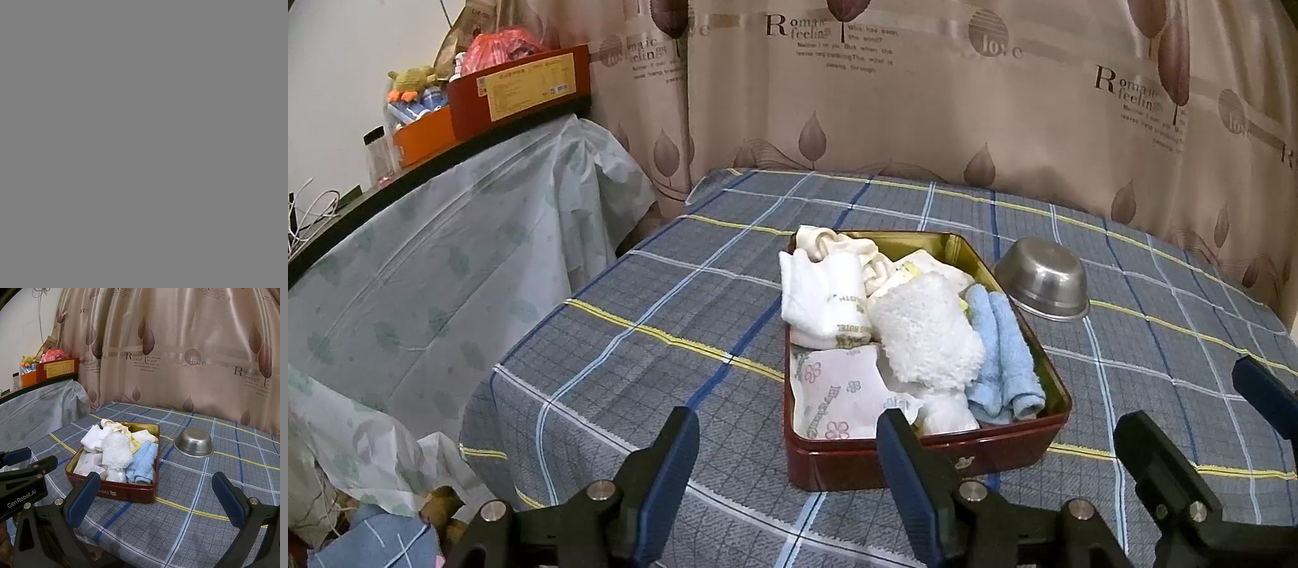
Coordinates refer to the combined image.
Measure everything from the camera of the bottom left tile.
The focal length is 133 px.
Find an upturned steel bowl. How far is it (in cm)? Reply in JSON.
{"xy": [193, 443], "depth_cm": 35.3}
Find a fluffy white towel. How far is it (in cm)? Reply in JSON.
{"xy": [116, 450], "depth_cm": 24.1}
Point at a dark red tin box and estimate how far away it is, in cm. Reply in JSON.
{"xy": [133, 491], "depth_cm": 19.9}
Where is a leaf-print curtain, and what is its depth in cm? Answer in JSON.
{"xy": [200, 352], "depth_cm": 46.9}
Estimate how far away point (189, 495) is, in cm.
23.5
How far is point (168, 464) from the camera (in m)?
0.32
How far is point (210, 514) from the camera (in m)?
0.19
